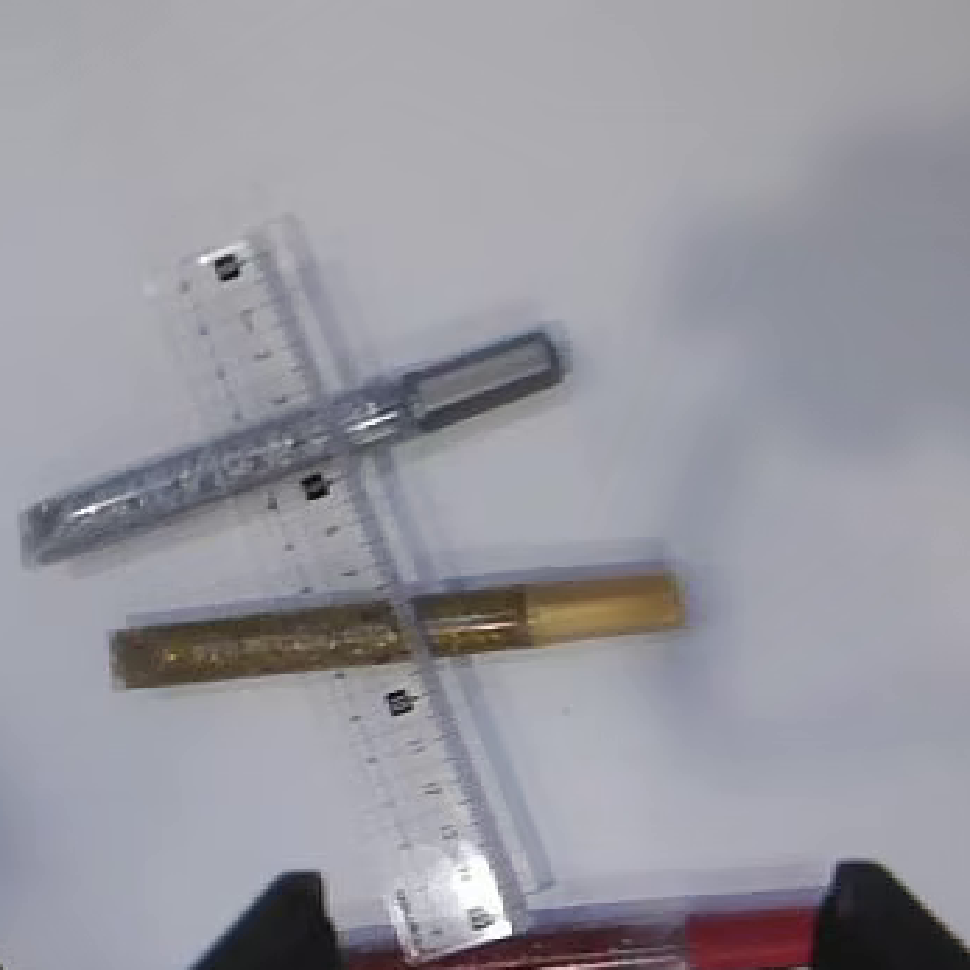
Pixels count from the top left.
**After rotating this photo by 180 degrees, is the gold pen located at <465, 621> to the right or left of the ruler located at <258, 348>?**
left

**If someone looked at this image through the back of the sheet, on which side of the gold pen located at <465, 621> would they see the ruler located at <258, 348>, right or left?**
right

